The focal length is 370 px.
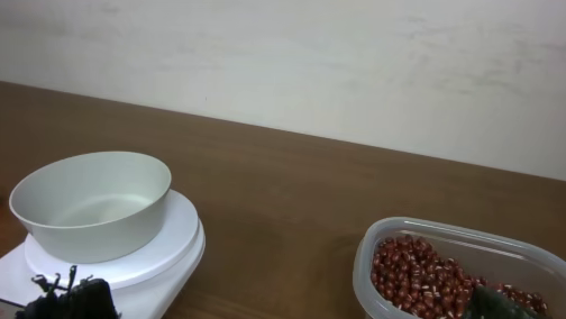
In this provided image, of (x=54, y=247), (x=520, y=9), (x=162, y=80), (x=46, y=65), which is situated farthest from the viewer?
(x=46, y=65)

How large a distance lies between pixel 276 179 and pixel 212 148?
13.2cm

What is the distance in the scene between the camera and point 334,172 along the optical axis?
1.740 ft

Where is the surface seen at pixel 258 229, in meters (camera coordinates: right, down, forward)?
(-0.026, 0.078, 0.403)

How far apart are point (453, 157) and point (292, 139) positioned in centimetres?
26.5

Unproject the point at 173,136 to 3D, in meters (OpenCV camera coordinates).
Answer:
(-0.180, -0.038, 0.608)

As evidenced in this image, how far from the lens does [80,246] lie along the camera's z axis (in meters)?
0.27

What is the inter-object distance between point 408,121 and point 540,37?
20.5 cm

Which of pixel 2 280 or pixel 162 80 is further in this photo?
pixel 162 80

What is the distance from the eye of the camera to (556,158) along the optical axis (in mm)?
535

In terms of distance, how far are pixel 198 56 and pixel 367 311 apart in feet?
1.78

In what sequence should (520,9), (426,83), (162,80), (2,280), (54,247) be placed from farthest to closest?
(162,80) > (426,83) > (520,9) > (2,280) > (54,247)

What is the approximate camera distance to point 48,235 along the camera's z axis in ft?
0.85

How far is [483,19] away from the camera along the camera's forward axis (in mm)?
490

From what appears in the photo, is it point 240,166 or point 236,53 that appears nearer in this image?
point 240,166

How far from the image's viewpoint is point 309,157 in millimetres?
567

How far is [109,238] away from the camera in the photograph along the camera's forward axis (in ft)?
0.90

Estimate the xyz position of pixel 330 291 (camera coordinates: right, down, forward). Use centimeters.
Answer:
(4.4, 12.0, 32.8)

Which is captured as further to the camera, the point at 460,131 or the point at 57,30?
the point at 57,30

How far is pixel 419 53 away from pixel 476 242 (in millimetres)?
334

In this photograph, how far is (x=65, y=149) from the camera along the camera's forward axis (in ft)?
1.79

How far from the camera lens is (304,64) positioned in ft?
1.95

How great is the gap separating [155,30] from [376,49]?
1.262 ft
